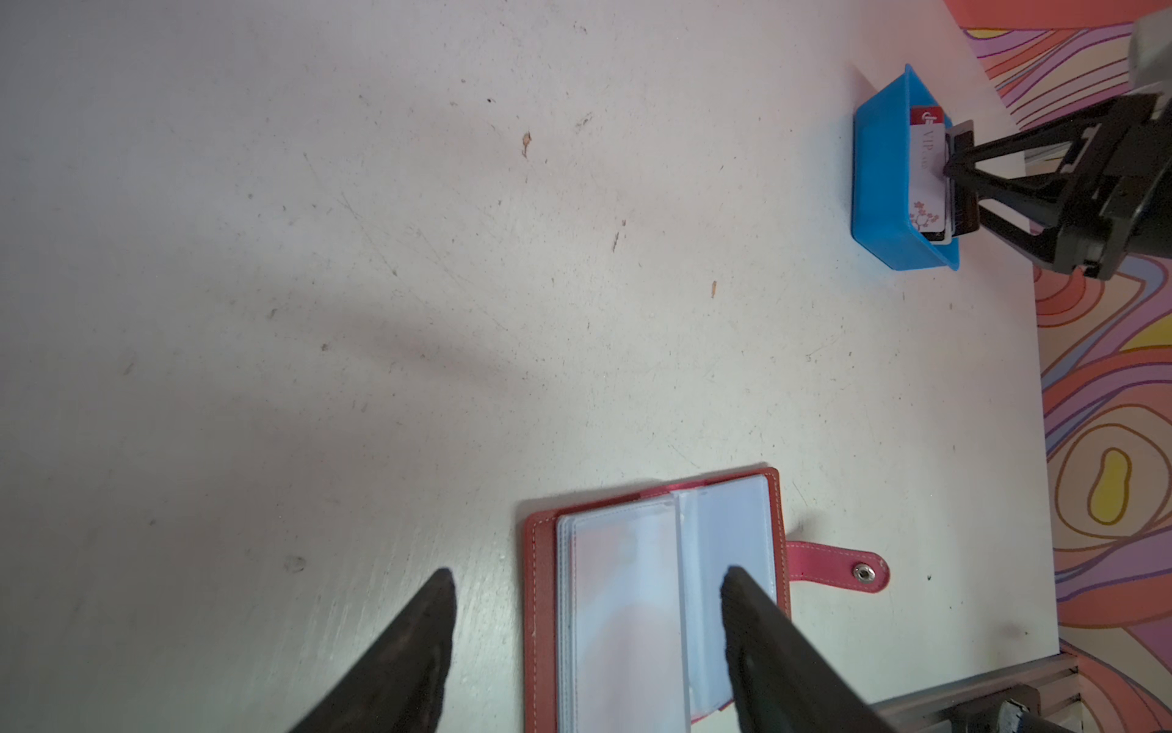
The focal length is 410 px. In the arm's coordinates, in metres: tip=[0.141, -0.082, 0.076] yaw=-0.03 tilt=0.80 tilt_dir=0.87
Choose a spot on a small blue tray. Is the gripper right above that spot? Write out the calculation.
Small blue tray: pixel (885, 233)
Going straight down, the gripper lands at: (484, 528)
Gap right in the image: about 0.285 m
Gap up in the image: about 0.161 m
Image right, in the arm's axes = (cos(yaw), sin(yaw)) = (cos(-0.03), sin(-0.03)) = (1.000, -0.030)
Image up, in the arm's axes = (-sin(yaw), cos(yaw)) = (0.030, 1.000)
Move = gap right * image right + gap up * image up = 0.285 * (1.000, -0.030) + 0.161 * (0.030, 1.000) = (0.290, 0.152) m
New position = tip + move = (0.141, -0.082) + (0.290, 0.152) = (0.431, 0.070) m
Distance to move = sqrt(0.290^2 + 0.152^2) = 0.327 m
Lined up (within 0.02 m)? 0.327 >= 0.02, so no
